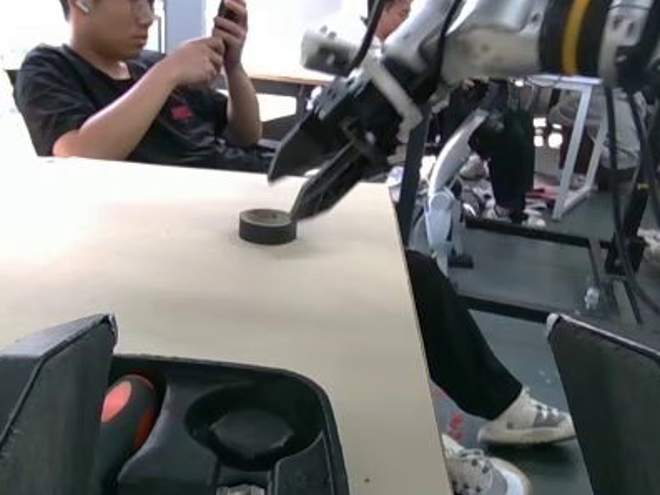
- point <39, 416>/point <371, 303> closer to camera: Point <39, 416>
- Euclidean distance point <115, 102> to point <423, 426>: 970 mm
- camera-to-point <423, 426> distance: 321 mm
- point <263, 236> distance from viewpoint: 553 mm
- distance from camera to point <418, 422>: 324 mm
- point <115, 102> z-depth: 1130 mm
